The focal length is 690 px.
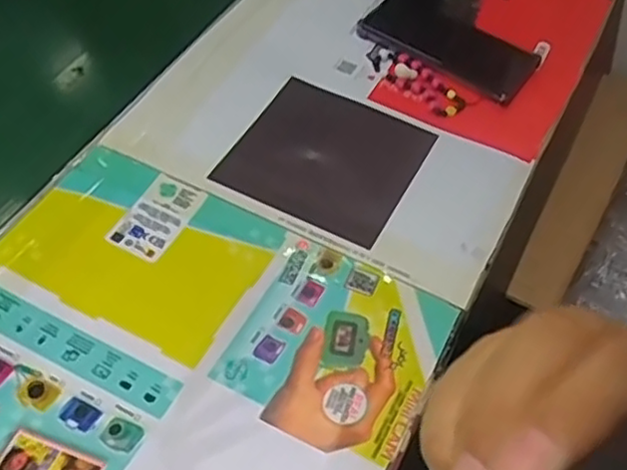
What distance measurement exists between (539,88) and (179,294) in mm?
388

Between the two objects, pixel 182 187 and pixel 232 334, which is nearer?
pixel 232 334

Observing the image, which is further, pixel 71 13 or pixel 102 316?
pixel 71 13

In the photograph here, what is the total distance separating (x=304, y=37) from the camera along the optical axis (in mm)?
661

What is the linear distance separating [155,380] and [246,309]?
0.078 meters

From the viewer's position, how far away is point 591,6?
2.305ft

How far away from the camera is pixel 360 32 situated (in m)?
0.669

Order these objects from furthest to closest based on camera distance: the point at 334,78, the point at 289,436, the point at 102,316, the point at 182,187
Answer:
1. the point at 334,78
2. the point at 182,187
3. the point at 102,316
4. the point at 289,436

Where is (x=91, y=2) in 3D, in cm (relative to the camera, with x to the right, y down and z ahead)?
(-28.0, -29.5, 90.5)

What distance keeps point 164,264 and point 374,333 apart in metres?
0.164

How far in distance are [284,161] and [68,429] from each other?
0.260 meters

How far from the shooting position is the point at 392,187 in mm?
563

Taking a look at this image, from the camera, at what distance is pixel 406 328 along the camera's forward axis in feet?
1.605

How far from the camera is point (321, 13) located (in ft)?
2.258

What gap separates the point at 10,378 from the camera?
0.464 m

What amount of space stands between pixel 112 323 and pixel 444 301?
0.237 metres

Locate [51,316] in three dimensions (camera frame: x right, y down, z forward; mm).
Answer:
(-180, 56, 492)

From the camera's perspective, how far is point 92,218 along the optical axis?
21.38 inches

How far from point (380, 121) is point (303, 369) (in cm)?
24.4

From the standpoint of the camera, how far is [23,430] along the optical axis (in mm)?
444

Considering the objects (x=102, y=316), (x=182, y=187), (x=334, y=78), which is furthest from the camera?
(x=334, y=78)

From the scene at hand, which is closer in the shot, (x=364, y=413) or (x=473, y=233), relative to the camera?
(x=364, y=413)

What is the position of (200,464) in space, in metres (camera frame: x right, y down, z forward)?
(-0.070, 0.143, 0.436)
